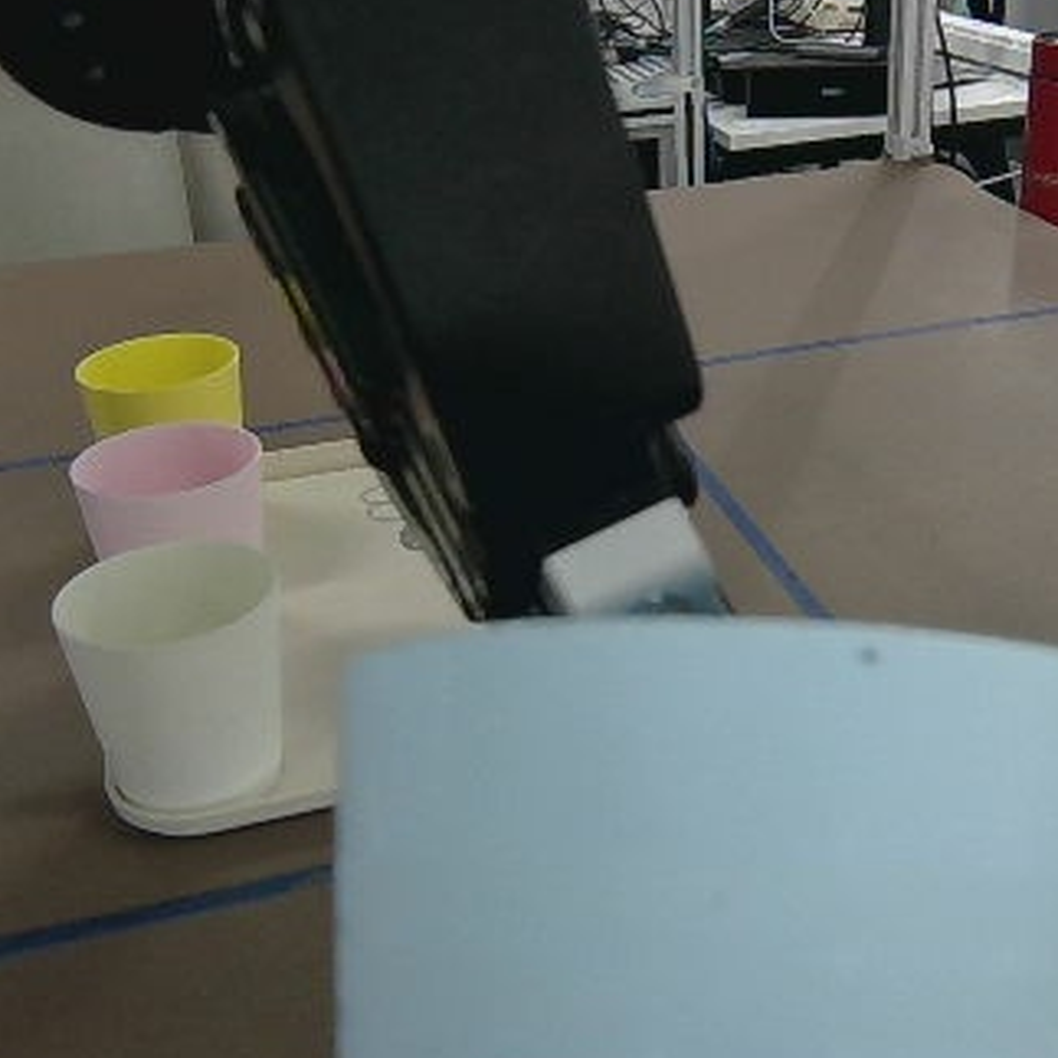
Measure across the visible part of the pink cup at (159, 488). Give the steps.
True span ≈ 7.1 cm
Edges: (78, 495), (261, 480)
Span in the image = √((261 − 78)² + (495 − 480)²) = 184 px
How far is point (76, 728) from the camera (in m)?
0.61
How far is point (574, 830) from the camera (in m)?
0.13
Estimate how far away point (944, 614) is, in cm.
66.3
